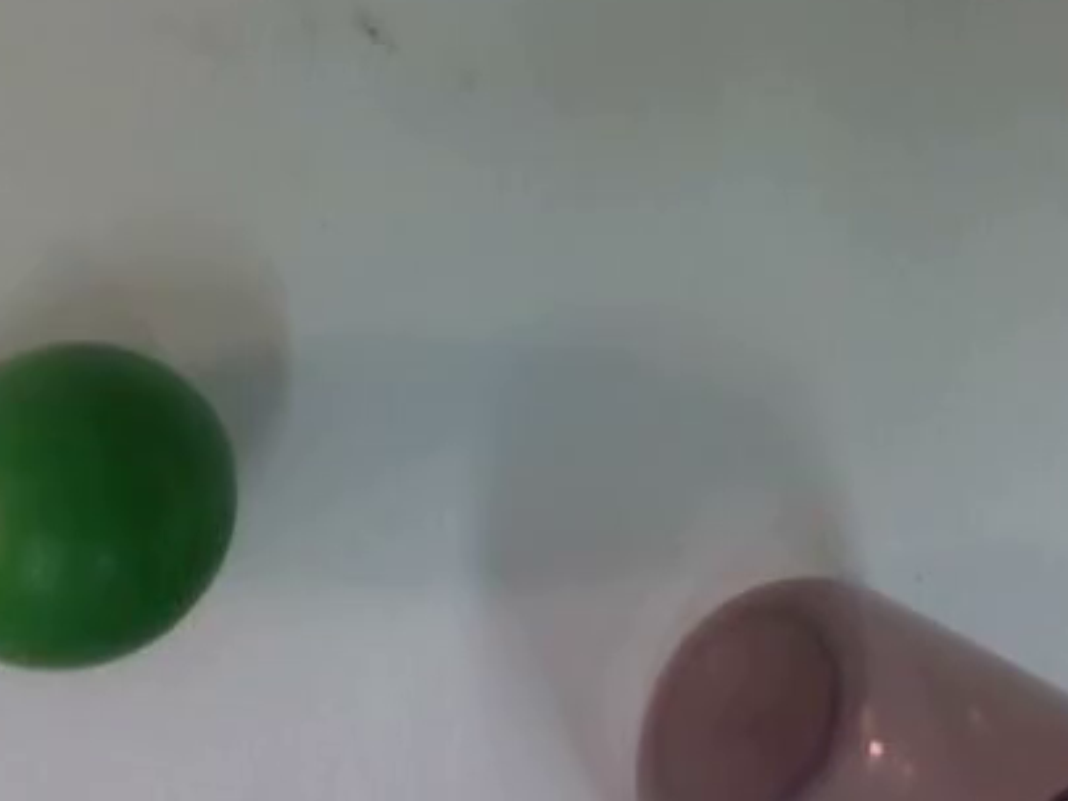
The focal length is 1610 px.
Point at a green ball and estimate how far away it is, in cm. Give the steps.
Position in the image: (69, 507)
Edges: (68, 343), (68, 667)
Span in pixels = 667 - 343 = 324 px
True span ≈ 4.2 cm
Depth = focal length × true span / span in pixels = 1610 × 4.2 / 324 = 20.9 cm
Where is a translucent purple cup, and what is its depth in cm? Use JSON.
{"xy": [853, 699], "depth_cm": 27.9}
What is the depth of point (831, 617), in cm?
29.2
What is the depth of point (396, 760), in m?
0.273
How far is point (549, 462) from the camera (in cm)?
28.1
